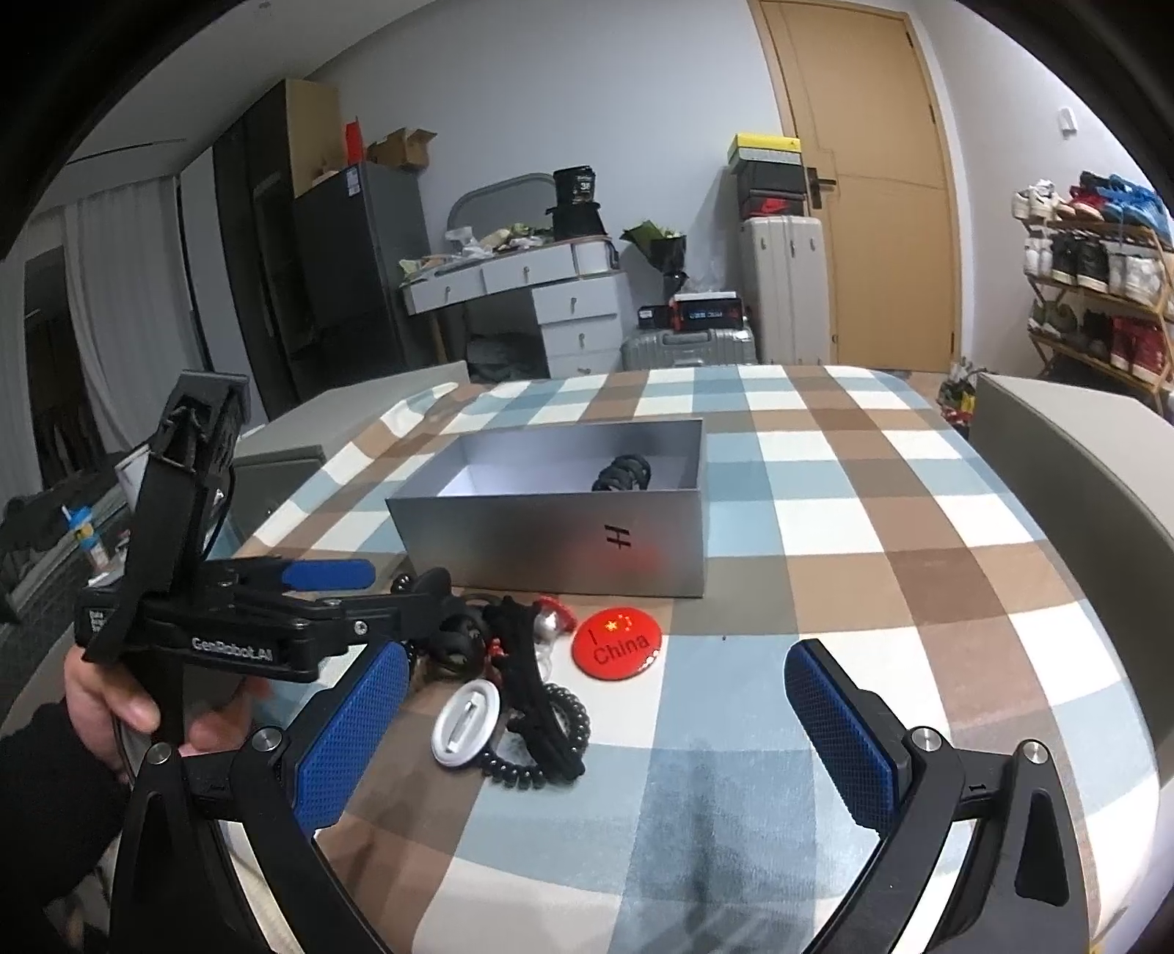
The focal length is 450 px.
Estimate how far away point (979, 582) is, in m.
0.189
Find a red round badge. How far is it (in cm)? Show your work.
Position in the image: (617, 643)
Edge pixels: (572, 643), (662, 643)
Size in pixels = 662 − 572 = 90 px
Physical size ≈ 4.3 cm
Distance from the camera = focal length × physical size ÷ size in pixels = 450 × 4.3 ÷ 90 = 21.5 cm
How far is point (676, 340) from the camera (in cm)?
144.0
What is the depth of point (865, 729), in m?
0.068
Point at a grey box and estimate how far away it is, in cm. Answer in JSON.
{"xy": [503, 508], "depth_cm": 23.0}
